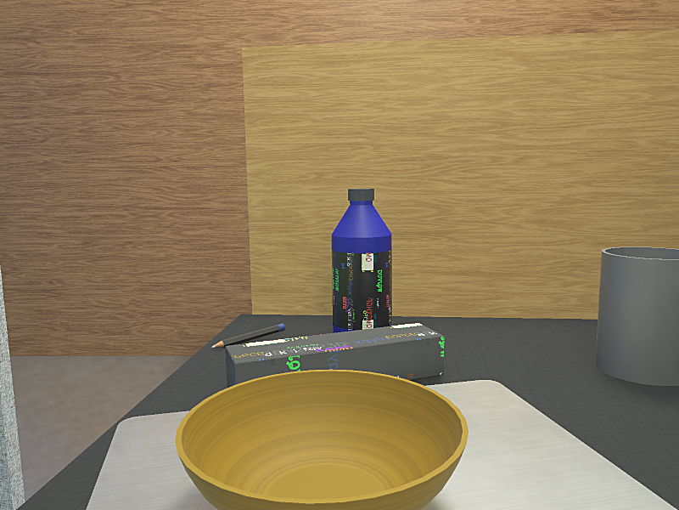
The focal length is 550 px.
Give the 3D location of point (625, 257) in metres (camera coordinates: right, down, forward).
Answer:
(0.251, 0.003, 0.482)

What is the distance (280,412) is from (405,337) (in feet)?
0.54

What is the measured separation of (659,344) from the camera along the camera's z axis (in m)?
0.47

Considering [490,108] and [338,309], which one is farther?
[490,108]

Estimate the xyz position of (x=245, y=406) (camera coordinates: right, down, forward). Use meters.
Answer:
(-0.061, 0.098, 0.355)

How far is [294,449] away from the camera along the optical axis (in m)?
0.35

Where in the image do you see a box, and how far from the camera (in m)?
(342,352), 0.466 m

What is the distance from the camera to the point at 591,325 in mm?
671

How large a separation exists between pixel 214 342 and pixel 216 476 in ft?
1.07

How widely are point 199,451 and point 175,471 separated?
0.06 meters

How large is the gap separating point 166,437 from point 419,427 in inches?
7.20

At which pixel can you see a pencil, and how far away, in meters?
(249,336), 0.625 meters

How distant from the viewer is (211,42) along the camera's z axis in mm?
2551

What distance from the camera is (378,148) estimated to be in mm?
795

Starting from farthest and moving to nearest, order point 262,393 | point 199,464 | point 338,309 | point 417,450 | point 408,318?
1. point 408,318
2. point 338,309
3. point 262,393
4. point 417,450
5. point 199,464

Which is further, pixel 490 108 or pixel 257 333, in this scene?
pixel 490 108

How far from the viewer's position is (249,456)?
0.34m

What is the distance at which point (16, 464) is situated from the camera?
1.47 meters

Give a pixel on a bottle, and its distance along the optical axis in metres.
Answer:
(361,267), 0.599 metres

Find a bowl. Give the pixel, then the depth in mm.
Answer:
(322,443), 359 mm

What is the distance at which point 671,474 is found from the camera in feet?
1.11
